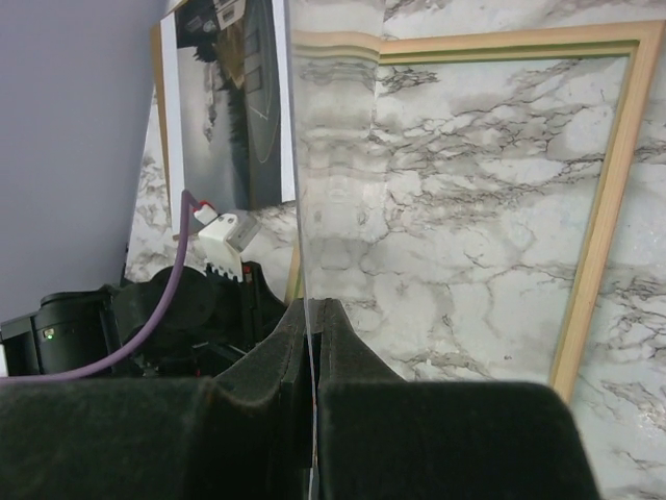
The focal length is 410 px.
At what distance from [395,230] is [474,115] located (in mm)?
148

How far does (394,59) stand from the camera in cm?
47.6

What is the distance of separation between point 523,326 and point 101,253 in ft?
2.500

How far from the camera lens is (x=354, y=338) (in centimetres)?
10.1

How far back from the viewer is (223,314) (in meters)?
0.425

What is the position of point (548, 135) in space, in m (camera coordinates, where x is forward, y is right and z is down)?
(0.387, 0.204, -0.111)

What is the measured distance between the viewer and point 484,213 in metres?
0.419

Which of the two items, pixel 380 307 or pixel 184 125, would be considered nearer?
pixel 380 307

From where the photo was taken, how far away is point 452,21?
1.453 feet

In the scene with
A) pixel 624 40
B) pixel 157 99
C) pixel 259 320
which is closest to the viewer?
pixel 624 40

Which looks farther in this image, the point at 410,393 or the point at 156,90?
the point at 156,90

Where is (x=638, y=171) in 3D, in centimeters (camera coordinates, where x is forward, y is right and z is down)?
(34.9, 26.1, -7.0)

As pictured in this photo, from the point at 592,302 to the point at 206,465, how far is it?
16.09 inches

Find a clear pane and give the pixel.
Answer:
[324, 208]

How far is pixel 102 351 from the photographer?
1.150 feet

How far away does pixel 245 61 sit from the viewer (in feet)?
2.020

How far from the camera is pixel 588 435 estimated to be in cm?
36.3

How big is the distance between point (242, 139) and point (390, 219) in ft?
0.913
